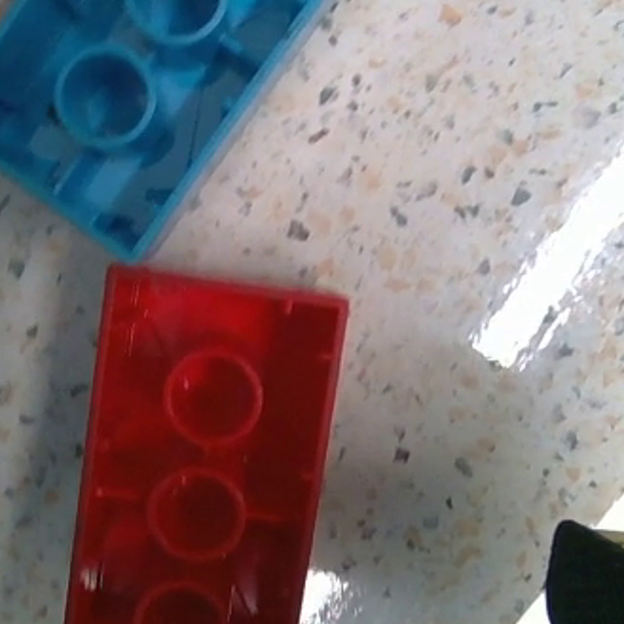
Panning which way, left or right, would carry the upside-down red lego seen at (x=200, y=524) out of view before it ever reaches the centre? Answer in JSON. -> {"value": "right"}
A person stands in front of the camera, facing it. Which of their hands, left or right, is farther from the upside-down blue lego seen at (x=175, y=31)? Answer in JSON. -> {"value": "left"}
